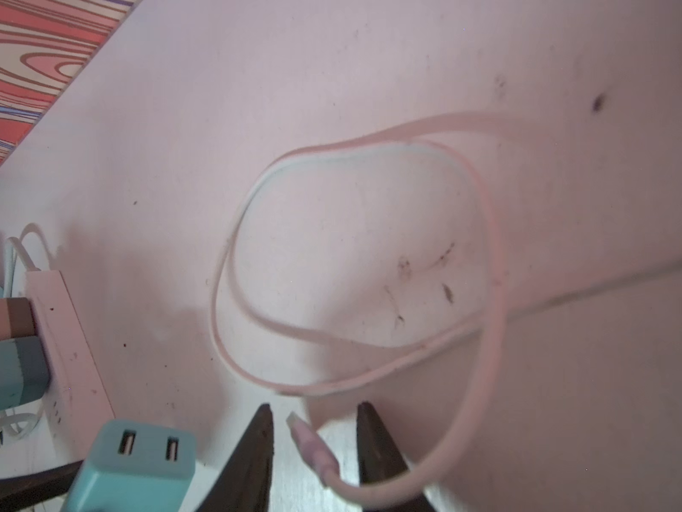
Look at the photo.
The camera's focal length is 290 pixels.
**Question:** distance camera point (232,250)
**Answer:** 13.7 cm or so.

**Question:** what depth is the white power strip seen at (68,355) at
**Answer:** Around 21.0 cm.

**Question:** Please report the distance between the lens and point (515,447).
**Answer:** The depth is 8.1 cm.

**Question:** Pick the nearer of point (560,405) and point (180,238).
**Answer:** Should be point (560,405).

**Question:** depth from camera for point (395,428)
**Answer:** I'd say 9.7 cm.

